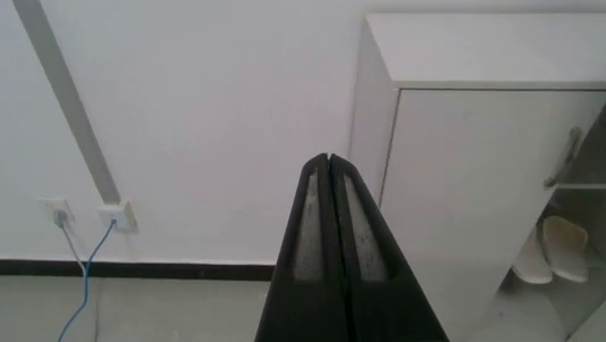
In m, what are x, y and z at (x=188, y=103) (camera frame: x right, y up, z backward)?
(-0.251, 0.147, -0.818)

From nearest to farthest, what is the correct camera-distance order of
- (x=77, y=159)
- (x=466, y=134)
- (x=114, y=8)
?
(x=466, y=134), (x=114, y=8), (x=77, y=159)

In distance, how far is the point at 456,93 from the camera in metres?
0.459

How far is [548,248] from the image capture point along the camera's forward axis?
0.818 metres

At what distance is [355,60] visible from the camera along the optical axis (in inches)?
29.58

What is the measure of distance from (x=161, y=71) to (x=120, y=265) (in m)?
0.715

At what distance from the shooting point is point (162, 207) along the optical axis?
102.0 cm

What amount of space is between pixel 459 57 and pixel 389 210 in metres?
0.242

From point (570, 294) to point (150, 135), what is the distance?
3.588ft

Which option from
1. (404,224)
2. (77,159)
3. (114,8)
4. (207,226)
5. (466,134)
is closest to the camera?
(466,134)

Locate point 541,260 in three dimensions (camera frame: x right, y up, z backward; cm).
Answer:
(51.6, -19.4, -79.6)

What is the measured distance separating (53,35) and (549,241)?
1138 mm

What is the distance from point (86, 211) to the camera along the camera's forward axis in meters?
1.032

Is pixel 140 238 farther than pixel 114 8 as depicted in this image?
Yes

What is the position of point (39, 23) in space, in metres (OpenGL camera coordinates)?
(-0.509, 0.284, -0.711)

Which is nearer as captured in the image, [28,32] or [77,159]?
[28,32]

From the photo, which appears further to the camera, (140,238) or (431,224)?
(140,238)

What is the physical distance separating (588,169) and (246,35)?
2.288 feet

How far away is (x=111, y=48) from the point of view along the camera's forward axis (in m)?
0.743

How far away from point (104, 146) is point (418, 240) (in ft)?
2.445

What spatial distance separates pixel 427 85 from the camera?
0.453 meters

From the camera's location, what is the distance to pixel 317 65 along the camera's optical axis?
76.1 centimetres

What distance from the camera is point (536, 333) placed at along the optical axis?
0.932 meters
